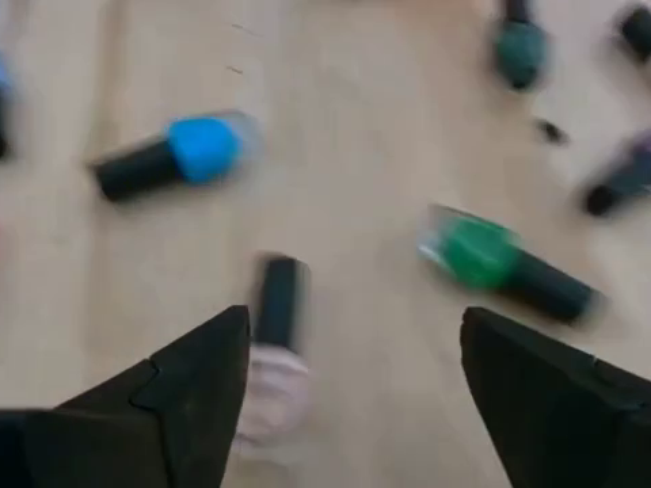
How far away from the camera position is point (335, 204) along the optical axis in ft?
0.575

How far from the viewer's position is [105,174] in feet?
0.513

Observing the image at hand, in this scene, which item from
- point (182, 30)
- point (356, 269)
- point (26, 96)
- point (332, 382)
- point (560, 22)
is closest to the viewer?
point (332, 382)

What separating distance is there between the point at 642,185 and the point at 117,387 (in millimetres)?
192

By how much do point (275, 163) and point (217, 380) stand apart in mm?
119

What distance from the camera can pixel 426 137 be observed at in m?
0.196

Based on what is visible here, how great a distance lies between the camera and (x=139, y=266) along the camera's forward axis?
157mm

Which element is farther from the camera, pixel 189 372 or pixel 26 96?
pixel 26 96

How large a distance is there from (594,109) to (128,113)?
0.216 metres

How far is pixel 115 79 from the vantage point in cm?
20.1

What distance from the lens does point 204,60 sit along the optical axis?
211mm

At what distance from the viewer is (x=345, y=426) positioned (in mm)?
136

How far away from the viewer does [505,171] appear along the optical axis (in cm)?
18.9

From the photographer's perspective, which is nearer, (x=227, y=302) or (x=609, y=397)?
(x=609, y=397)

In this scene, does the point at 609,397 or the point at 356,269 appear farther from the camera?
the point at 356,269

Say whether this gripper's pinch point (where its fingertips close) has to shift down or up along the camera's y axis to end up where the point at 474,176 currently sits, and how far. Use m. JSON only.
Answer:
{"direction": "up", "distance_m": 0.047}

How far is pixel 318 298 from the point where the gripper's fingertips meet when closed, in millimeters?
47

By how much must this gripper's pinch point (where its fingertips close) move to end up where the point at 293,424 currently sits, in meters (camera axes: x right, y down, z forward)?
(-0.016, 0.036, 0.023)

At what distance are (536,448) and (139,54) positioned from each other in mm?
224

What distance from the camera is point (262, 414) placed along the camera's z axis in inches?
5.05

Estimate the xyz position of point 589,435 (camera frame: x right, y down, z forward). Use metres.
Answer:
(0.038, 0.028, 0.065)

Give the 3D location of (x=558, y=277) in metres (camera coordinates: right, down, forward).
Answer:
(0.078, 0.011, 0.151)

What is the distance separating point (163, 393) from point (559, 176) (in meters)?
0.184

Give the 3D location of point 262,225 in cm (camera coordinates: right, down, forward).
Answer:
(-2.4, -0.7, 16.8)

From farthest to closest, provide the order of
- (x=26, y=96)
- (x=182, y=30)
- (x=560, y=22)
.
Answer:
(x=560, y=22) > (x=182, y=30) > (x=26, y=96)

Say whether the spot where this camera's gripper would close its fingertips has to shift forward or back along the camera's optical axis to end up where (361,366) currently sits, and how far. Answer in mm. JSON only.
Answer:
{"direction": "forward", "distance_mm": 36}
